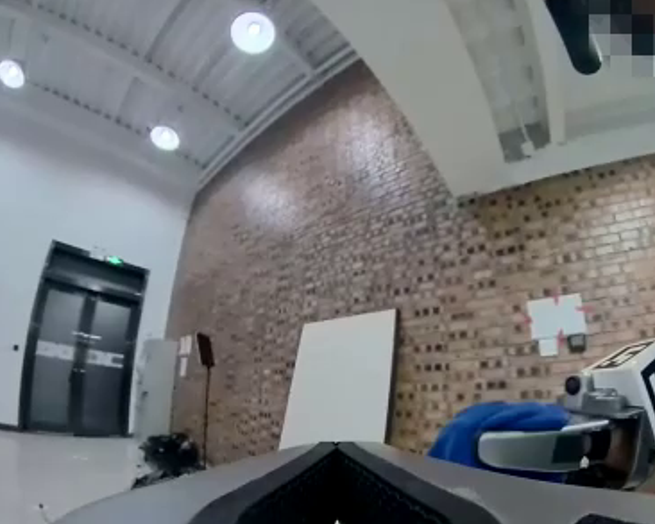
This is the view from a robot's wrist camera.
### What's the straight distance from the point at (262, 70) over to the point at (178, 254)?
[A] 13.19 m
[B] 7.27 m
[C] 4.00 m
C

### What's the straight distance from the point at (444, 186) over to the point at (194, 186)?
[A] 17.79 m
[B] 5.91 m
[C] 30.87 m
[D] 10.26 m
B

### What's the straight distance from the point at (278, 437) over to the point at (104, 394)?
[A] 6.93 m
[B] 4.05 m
B

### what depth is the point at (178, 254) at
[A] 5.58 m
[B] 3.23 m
A

